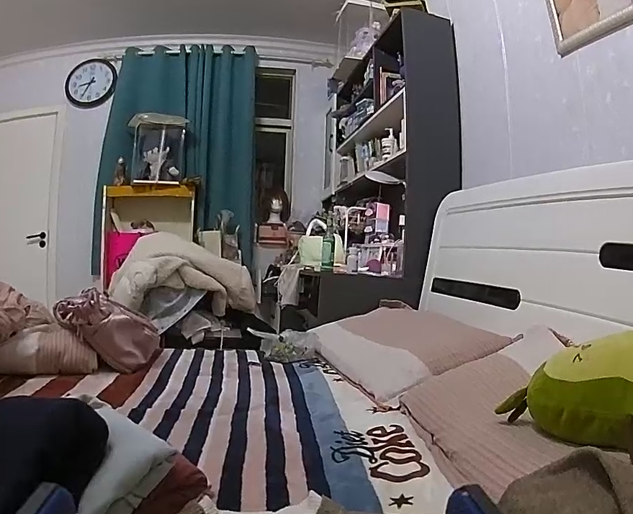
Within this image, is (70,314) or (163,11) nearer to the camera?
(70,314)

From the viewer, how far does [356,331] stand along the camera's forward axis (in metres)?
1.397

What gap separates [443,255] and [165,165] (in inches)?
82.21

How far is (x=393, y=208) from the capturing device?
2.405 meters

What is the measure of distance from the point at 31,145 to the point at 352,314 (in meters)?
2.845

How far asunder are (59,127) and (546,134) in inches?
126.56

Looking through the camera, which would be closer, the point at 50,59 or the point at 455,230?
the point at 455,230

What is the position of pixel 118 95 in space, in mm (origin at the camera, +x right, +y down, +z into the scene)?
(-1413, -1296, 2952)

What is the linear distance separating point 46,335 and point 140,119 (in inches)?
86.64

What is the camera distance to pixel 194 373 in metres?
1.144

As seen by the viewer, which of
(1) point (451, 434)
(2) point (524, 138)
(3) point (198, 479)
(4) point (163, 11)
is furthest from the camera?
(4) point (163, 11)

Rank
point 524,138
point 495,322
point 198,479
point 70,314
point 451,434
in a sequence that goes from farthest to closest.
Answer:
1. point 524,138
2. point 495,322
3. point 70,314
4. point 451,434
5. point 198,479

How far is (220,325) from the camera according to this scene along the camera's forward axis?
2078 mm

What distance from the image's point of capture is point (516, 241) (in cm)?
119.4

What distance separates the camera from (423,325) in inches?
51.91

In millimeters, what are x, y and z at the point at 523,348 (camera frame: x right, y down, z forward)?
(485, 185, 934)

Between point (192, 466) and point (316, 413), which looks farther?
point (316, 413)

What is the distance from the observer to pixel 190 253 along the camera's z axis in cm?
198.6

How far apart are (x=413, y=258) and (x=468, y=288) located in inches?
15.36

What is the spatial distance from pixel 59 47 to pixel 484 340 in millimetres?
3635

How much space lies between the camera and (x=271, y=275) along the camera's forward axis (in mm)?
2991

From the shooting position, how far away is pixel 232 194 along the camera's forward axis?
10.186 feet

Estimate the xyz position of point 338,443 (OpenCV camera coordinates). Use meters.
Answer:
(0.044, 0.332, 0.743)
